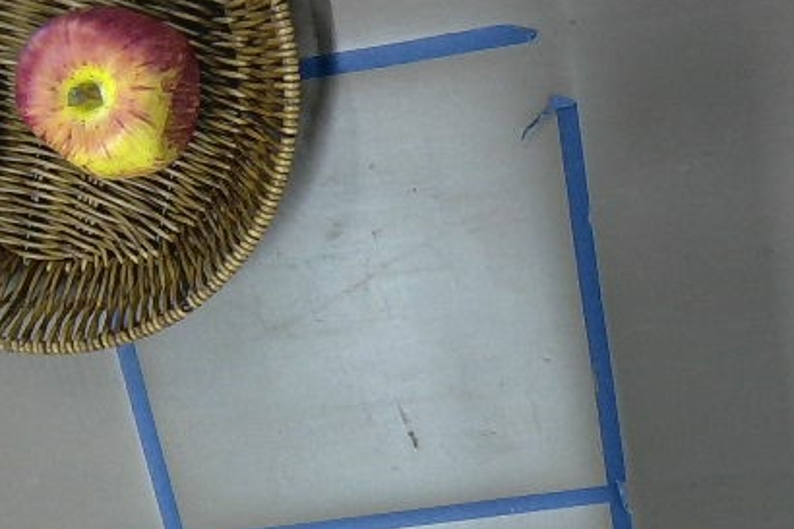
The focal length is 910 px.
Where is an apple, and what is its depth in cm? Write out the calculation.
Position in the image: (105, 82)
Edge pixels: (107, 6), (107, 177)
Size in pixels = 177 - 6 = 171 px
Real size: about 6.7 cm
Distance = focal length * real size / size in pixels = 910 * 6.7 / 171 = 35.7 cm
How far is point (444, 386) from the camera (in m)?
0.456
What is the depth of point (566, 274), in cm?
43.8
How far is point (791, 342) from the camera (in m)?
0.445
